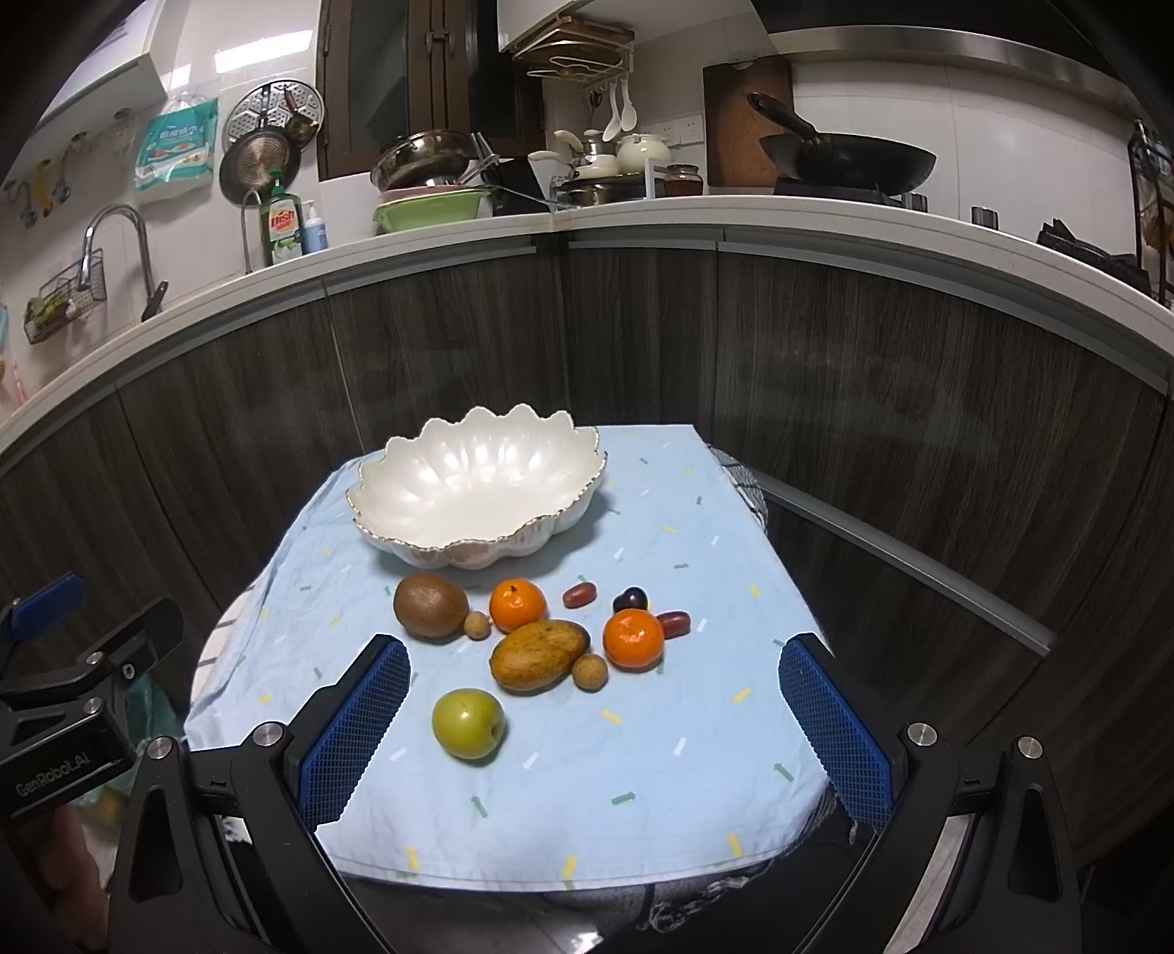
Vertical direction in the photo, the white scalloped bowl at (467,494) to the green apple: down.
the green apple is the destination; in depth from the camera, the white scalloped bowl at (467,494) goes closer
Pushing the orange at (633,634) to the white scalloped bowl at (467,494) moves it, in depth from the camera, farther
